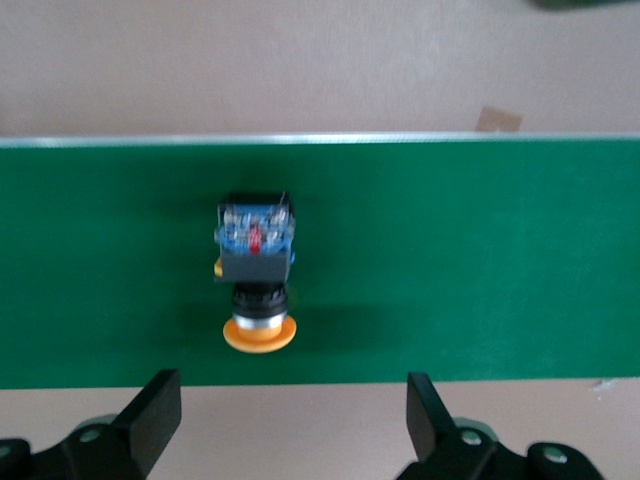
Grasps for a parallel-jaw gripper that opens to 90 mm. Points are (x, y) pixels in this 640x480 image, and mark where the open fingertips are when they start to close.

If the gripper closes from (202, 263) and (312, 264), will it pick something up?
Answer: Yes

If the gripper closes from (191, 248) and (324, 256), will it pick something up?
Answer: Yes

